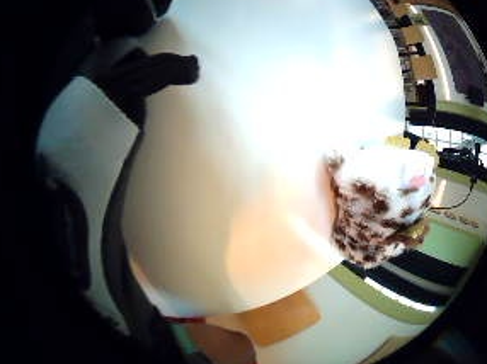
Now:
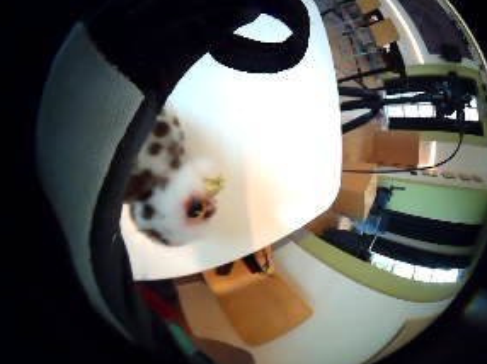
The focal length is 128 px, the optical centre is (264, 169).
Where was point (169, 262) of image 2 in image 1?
[304, 280]
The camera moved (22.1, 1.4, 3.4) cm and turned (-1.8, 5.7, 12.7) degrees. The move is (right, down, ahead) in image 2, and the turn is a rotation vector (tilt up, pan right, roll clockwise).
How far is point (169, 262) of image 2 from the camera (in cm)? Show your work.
In image 1: (304, 280)
Lens distortion: too large to triangulate
Depth ≈ 13.1 cm
